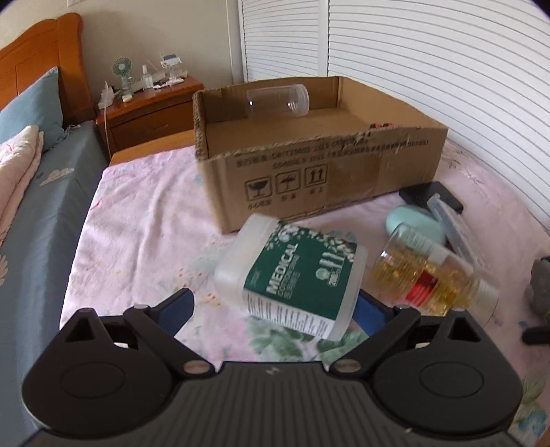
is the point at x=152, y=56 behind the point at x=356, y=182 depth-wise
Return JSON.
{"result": true}
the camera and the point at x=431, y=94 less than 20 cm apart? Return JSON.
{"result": false}
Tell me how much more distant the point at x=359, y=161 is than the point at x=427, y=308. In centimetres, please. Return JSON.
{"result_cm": 6.0}
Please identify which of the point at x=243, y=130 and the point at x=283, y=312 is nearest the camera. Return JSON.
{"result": "point at x=283, y=312"}
